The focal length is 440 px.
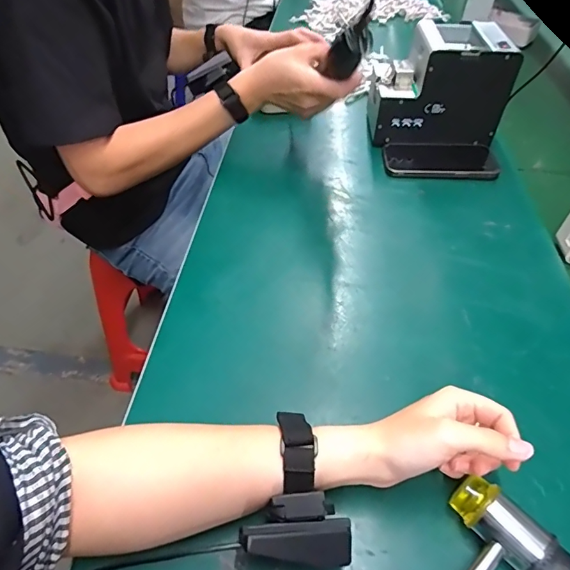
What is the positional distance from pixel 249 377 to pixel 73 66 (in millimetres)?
466

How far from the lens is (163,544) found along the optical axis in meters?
0.297

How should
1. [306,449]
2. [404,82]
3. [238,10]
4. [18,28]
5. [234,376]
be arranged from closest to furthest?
[306,449] < [234,376] < [18,28] < [404,82] < [238,10]

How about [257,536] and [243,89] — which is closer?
[257,536]

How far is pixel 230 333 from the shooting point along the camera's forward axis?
0.458 meters

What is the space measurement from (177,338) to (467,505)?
0.292 metres

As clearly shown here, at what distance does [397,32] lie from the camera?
1.103 metres

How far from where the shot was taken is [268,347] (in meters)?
0.448

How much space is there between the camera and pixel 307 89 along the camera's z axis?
572mm

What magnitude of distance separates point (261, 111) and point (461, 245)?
431 millimetres

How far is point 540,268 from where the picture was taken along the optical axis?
510 millimetres

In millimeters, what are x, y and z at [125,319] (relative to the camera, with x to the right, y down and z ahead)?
(-322, 70, 892)

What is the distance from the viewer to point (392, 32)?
1091 millimetres

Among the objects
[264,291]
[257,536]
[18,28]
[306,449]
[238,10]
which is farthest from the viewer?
[238,10]

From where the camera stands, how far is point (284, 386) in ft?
1.374

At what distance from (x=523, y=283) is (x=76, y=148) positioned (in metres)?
0.571

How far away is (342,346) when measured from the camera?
1.451 ft

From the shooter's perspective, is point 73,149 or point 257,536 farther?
point 73,149

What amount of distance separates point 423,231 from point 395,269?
85 millimetres

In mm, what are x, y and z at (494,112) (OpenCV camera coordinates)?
(308, -254, 648)

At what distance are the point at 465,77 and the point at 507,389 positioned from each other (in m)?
0.440

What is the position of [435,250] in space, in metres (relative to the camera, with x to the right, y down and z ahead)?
(0.180, -0.041, 0.528)

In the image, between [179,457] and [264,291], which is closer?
[179,457]
